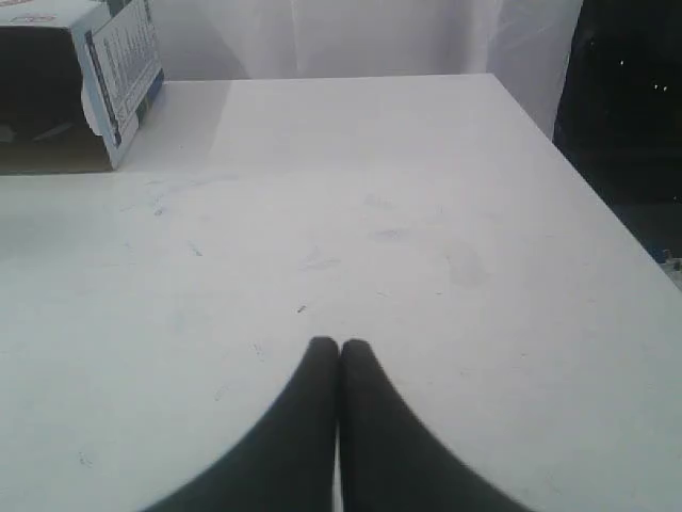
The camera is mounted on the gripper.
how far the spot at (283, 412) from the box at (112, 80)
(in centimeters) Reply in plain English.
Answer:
Estimated: 49.9 centimeters.
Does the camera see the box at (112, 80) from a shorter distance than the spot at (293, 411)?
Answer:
No.
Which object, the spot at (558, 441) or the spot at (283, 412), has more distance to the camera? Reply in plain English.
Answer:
It would be the spot at (558, 441).
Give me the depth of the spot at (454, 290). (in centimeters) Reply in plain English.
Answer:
Approximately 34.7 centimeters.
